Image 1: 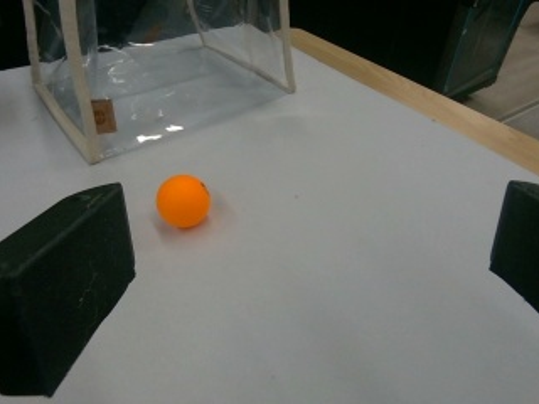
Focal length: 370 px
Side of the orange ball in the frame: left.
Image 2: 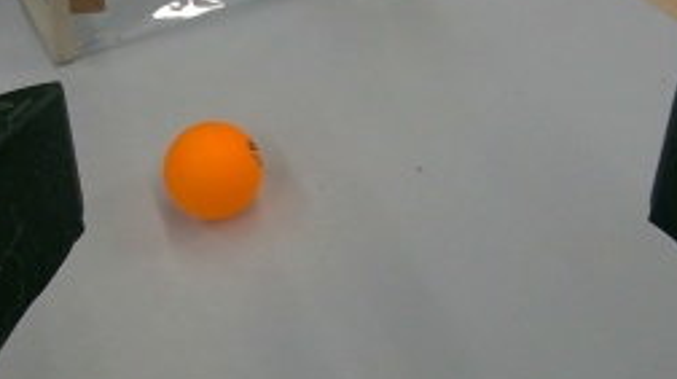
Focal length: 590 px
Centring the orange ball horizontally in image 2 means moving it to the right.
